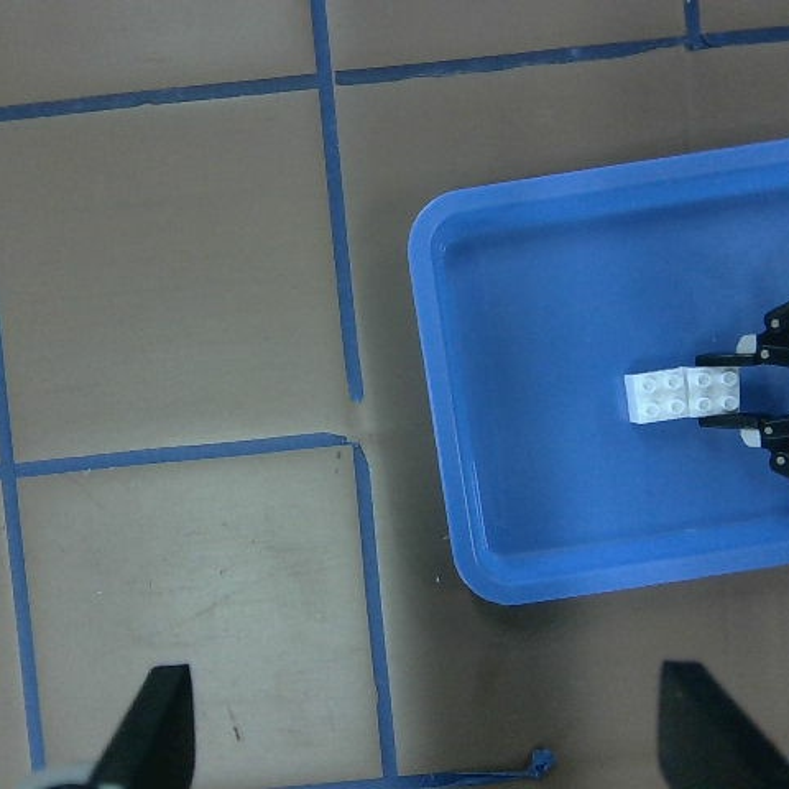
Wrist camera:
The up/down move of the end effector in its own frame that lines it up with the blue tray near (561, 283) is 9.4 centimetres up.
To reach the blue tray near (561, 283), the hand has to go right.
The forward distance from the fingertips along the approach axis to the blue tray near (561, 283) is 36.4 centimetres.
